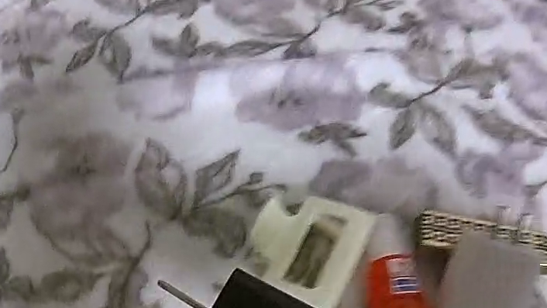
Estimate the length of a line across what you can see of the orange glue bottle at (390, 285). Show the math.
Actual span ≈ 2.5 cm
Opposite edges: (367, 293), (417, 277)
Span in the image = √((417 - 367)² + (293 - 277)²) = 52 px
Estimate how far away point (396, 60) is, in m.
0.277
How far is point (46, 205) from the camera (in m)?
0.233
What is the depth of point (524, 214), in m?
0.255
